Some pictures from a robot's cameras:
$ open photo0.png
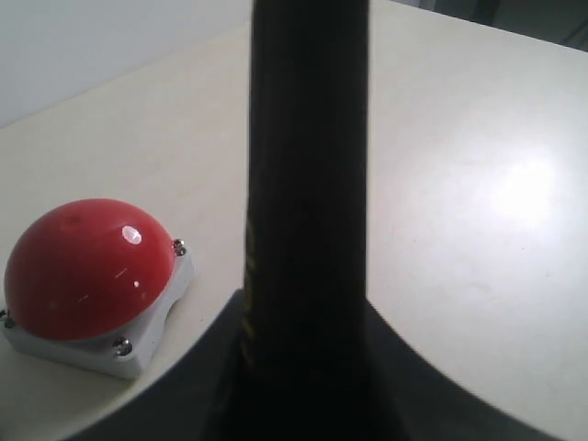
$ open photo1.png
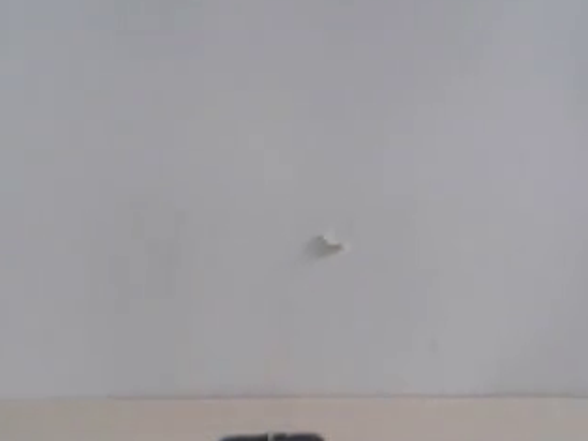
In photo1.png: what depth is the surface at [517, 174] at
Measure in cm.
Estimated at 66.0 cm.

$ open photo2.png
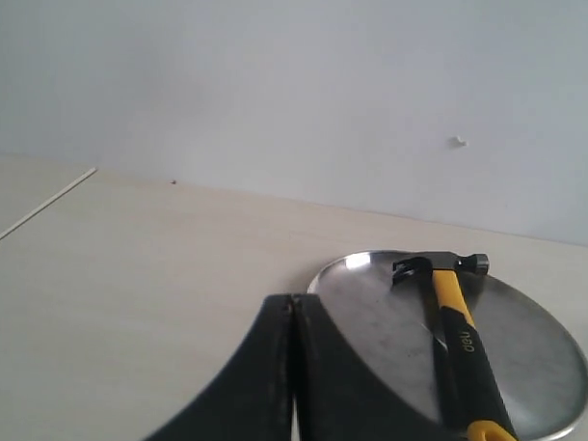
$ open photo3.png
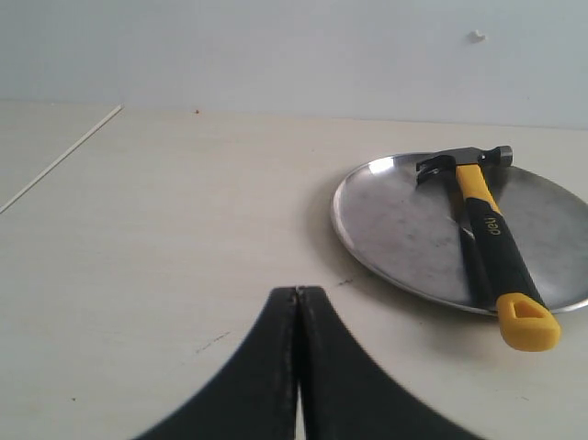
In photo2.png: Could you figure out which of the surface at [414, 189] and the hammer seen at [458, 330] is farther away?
The surface at [414, 189], I'd say.

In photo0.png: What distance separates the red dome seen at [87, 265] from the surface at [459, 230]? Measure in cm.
I'd say 27.3 cm.

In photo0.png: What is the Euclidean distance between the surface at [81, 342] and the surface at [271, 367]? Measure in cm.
approx 20.2 cm

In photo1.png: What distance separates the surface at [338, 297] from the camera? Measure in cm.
67.2 cm or so.

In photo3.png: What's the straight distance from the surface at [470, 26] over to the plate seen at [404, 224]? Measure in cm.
It comes to 32.0 cm.

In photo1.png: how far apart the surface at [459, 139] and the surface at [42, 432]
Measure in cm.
I get 35.0 cm.

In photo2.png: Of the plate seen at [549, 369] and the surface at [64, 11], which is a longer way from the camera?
The farther one is the surface at [64, 11].

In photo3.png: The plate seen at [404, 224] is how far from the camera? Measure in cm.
Roughly 45.7 cm from the viewpoint.

